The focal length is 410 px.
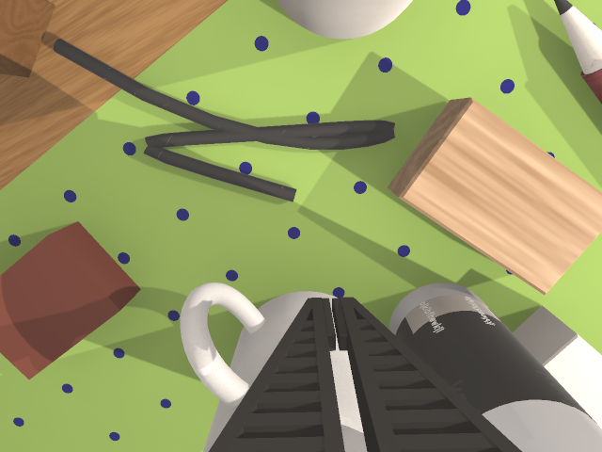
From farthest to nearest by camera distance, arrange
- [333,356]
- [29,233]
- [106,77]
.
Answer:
[29,233], [106,77], [333,356]

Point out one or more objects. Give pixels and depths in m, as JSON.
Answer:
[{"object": "bottle", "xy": [492, 369], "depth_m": 0.140}, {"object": "block", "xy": [500, 194], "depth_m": 0.170}]

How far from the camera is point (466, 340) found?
159mm

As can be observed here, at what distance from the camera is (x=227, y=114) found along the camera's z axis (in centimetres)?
19.1

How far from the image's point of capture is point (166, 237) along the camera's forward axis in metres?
0.208

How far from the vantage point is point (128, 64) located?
187mm

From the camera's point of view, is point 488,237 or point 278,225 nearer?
point 488,237

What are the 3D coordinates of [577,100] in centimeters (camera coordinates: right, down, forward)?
(12.7, -5.8, 18.6)

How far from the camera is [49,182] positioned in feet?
0.662

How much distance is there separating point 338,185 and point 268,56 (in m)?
0.068

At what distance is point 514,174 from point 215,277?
149 millimetres

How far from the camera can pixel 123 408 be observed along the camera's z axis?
23.6 centimetres

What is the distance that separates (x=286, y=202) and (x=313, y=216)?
1.5cm

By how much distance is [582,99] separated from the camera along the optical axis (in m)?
0.186

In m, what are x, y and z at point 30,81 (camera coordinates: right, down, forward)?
(-0.127, -0.068, 0.190)

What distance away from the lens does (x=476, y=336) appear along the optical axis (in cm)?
16.0

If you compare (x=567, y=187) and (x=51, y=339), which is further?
(x=51, y=339)

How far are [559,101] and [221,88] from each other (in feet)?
0.512
